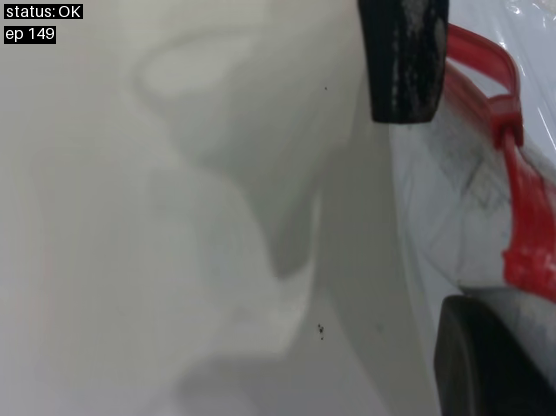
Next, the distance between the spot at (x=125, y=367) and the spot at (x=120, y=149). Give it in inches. 4.6 in.
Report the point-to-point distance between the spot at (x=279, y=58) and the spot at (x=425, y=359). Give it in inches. 7.4 in.
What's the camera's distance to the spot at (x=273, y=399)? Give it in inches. 10.2 in.
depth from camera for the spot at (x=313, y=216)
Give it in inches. 11.4 in.
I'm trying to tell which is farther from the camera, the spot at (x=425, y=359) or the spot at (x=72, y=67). The spot at (x=72, y=67).
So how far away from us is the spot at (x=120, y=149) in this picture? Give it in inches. 11.7 in.
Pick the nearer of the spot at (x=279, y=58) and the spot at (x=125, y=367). The spot at (x=125, y=367).
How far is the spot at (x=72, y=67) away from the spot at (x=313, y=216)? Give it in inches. 6.4 in.
